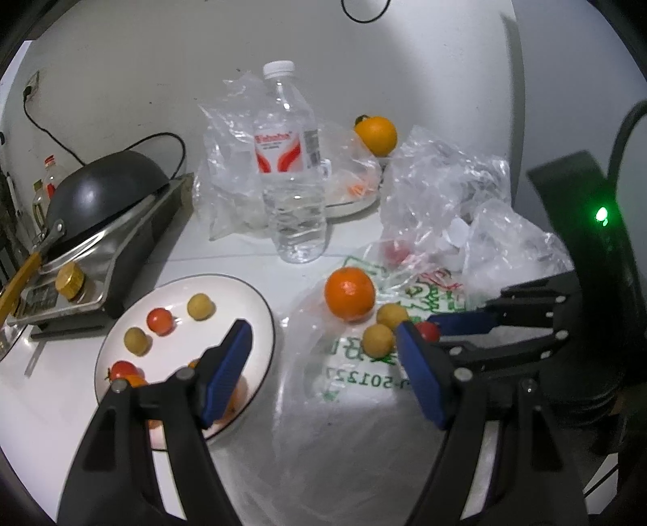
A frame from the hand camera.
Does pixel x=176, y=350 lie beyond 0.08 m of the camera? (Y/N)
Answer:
Y.
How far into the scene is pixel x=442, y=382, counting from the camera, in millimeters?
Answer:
69 mm.
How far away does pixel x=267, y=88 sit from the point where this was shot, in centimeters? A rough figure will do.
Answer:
20 cm.
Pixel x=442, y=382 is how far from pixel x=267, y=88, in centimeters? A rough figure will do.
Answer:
27 cm.
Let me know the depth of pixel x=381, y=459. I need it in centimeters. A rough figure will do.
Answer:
11 cm.
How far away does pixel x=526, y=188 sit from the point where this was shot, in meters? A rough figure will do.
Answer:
0.42 m.
